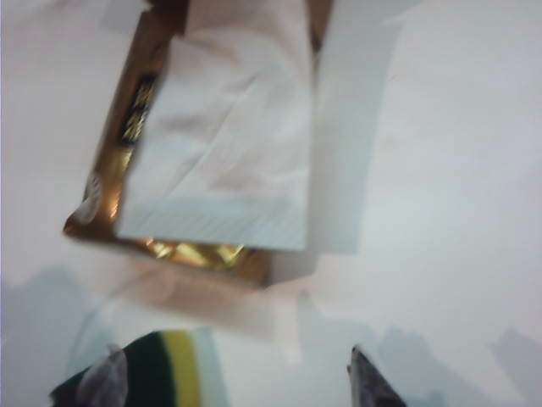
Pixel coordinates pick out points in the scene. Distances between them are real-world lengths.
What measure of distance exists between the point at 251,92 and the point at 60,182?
201mm

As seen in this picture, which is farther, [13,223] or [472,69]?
[13,223]

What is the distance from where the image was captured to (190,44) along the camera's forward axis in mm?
186

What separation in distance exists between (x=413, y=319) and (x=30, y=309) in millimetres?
252

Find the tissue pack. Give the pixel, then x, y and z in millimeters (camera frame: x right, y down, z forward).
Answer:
[221,135], at (-24, -30, 172)

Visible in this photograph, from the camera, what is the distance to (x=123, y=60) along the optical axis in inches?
12.17

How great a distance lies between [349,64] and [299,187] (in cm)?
9.8

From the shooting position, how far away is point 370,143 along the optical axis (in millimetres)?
206

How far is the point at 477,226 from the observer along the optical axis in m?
0.175

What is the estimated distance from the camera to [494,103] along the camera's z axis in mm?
187

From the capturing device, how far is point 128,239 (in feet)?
0.578

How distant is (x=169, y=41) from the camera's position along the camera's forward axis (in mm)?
195

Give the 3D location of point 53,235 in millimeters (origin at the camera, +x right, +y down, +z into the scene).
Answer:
(-162, 24, 282)

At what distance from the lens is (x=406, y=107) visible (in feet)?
0.668

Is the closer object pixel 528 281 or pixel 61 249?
pixel 528 281

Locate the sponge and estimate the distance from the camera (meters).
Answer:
(160, 373), 0.183 meters

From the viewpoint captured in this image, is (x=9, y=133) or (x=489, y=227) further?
(x=9, y=133)

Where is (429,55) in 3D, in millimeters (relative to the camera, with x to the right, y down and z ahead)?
(82, -78, 207)

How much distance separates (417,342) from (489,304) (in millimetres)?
35
